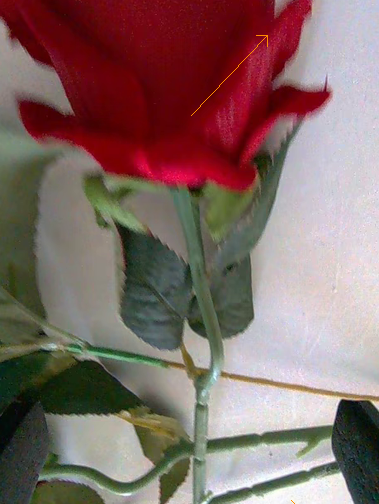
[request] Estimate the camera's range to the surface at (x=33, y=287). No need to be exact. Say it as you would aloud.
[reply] fourteen centimetres
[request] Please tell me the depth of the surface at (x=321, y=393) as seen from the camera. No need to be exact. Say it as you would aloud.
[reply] sixteen centimetres
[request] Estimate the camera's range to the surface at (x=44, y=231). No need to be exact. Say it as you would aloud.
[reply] fourteen centimetres
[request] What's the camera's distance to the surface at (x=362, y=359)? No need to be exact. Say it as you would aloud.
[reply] fifteen centimetres
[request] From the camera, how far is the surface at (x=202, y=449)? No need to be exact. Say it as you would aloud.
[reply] eighteen centimetres
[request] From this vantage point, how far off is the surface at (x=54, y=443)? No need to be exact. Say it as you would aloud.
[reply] nineteen centimetres
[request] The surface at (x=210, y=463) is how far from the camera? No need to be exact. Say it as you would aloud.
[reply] eighteen centimetres
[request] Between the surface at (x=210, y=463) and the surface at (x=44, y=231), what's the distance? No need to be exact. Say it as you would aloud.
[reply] fifteen centimetres
